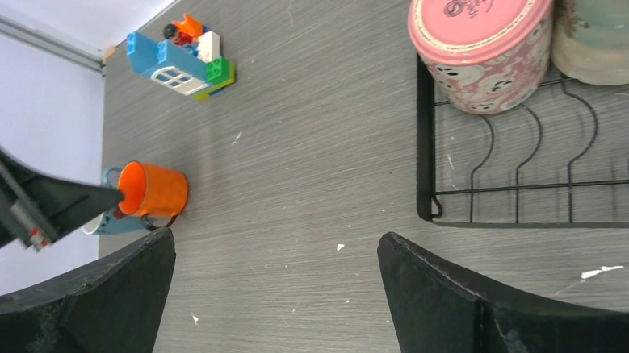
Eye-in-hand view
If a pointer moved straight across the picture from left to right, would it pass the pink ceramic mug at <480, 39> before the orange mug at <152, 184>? No
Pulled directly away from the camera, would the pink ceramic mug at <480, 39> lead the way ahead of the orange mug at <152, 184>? No
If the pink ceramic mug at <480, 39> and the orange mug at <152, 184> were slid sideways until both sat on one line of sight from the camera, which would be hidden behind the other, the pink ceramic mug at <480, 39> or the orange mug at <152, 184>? The orange mug
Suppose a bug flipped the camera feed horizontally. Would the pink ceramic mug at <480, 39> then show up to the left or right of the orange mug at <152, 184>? Left
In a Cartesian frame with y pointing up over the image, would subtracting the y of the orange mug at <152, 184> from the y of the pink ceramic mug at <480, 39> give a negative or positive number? Positive
